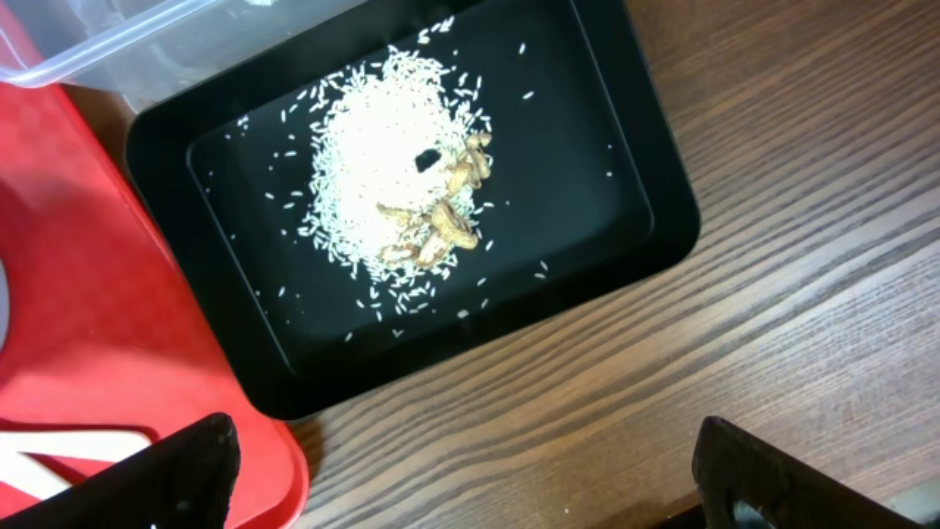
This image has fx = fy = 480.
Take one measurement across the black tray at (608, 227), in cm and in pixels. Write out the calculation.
Actual size ≈ 27.0 cm
Edges: (183, 271), (650, 80)
Size in pixels = √((650 − 183)² + (271 − 80)²) = 505 px
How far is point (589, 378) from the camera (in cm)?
30.5
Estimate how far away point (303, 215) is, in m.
0.290
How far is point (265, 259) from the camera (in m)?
0.295
